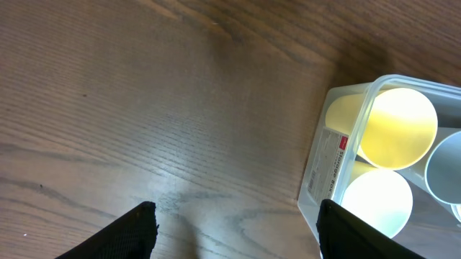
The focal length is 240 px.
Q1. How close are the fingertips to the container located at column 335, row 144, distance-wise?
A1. That's about 0.172 m.

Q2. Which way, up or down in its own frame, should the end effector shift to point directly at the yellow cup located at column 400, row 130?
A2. It's down.

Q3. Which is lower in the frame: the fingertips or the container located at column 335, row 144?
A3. The fingertips are lower in the frame.

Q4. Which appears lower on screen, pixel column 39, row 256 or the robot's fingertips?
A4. In the camera image, pixel column 39, row 256 appears lower than the robot's fingertips.

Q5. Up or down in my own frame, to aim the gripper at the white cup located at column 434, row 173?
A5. In the gripper's own frame, the vertical direction toward the white cup located at column 434, row 173 is down.

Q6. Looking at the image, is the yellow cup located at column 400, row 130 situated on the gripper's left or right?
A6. Right, I think.

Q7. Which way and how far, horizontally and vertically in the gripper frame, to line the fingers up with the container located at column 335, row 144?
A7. Go 0.103 m to the right and 0.043 m down.

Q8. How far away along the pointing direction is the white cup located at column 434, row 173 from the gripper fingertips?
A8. 0.122 m from the fingertips.

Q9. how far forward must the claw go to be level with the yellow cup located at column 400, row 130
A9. Still 0.139 m.

